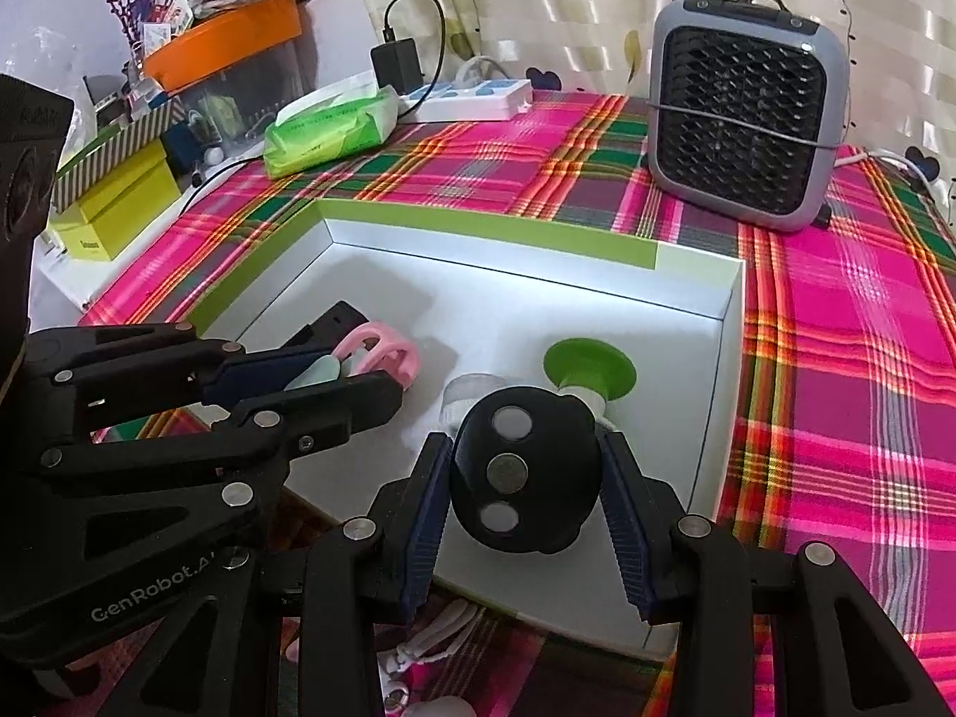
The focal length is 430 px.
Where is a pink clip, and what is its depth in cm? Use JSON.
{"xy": [392, 354], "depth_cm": 14.0}
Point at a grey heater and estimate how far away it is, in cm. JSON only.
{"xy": [748, 84], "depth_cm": 17.7}
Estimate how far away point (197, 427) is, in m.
0.169
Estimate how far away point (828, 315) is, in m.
0.179
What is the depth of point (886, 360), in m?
0.155
